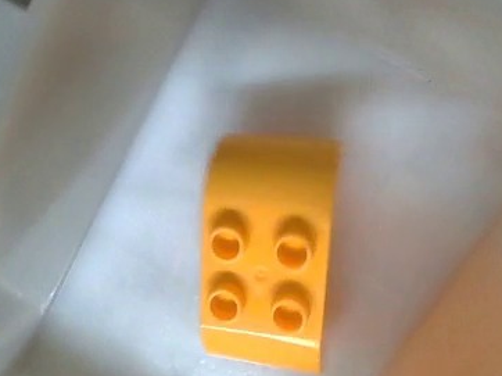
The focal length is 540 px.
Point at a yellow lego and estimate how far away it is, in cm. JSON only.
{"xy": [269, 183], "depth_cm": 12.7}
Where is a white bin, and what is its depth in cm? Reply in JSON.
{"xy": [325, 3], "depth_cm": 12.9}
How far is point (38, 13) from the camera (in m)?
0.083
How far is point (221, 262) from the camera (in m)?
0.131
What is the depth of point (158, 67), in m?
0.143
